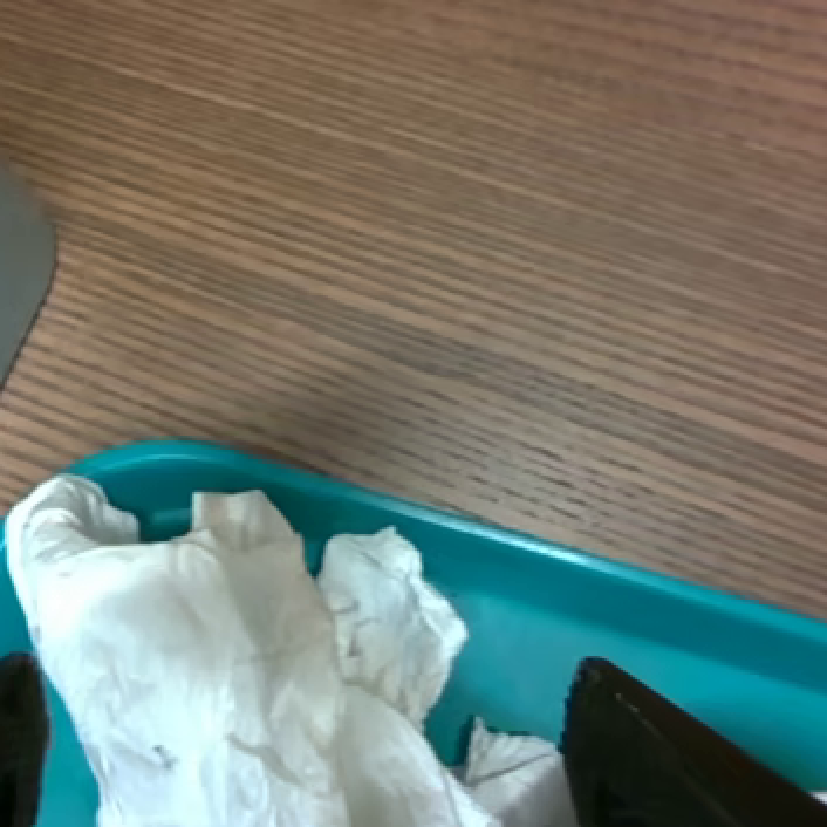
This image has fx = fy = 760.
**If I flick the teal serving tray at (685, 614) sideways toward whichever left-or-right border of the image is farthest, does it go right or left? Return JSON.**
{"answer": "left"}

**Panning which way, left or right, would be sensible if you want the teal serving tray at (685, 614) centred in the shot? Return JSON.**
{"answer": "right"}

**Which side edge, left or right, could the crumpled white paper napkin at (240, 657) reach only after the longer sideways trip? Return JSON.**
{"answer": "right"}

